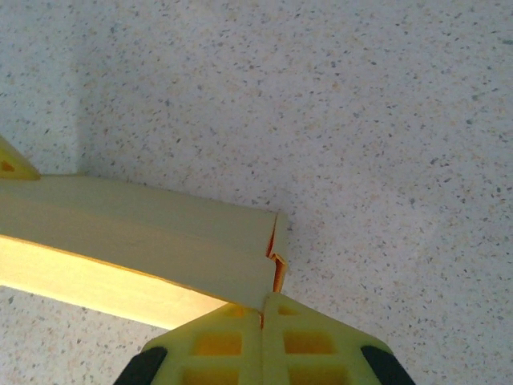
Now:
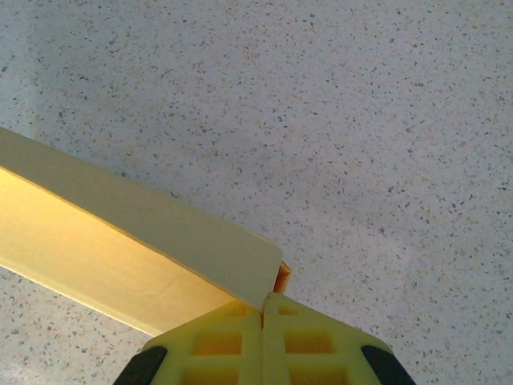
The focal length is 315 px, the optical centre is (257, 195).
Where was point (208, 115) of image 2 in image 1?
[257, 50]
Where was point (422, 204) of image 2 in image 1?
[464, 183]
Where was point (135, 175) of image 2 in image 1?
[179, 105]
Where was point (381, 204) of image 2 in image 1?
[419, 175]
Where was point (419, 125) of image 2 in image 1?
[490, 93]
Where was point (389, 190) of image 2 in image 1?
[432, 162]
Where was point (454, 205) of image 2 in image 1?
[498, 190]
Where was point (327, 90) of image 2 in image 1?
[393, 36]
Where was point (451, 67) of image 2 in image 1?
out of view
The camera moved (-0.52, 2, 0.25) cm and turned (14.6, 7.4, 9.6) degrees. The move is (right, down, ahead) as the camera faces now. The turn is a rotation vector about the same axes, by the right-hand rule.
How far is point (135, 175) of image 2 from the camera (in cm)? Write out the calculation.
In image 1: (179, 105)
Lens distortion: small
Without the rotation = (179, 105) rotated by (-14.6, -7.4, -9.6) degrees = (130, 203)
Disparity in y = 203 − 175 = 28 px
Pixels from centre = 203 − 195 = 8 px
Depth = (focal length × move down − pixels from centre × move ahead) ÷ disparity = (315 × 2 − 8 × 0.25) ÷ 28 = (630 − 2) ÷ 28 = 628 ÷ 28 = 22.4 cm
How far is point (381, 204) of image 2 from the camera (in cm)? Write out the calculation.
In image 1: (419, 175)
Lens distortion: small
Without the rotation = (419, 175) rotated by (-14.6, -7.4, -9.6) degrees = (373, 232)
Disparity in y = 232 − 204 = 28 px
Pixels from centre = 232 − 195 = 37 px
Depth = (focal length × move down − pixels from centre × move ahead) ÷ disparity = (315 × 2 − 37 × 0.25) ÷ 28 = (630 − 9.25) ÷ 28 = 620.75 ÷ 28 = 22.2 cm
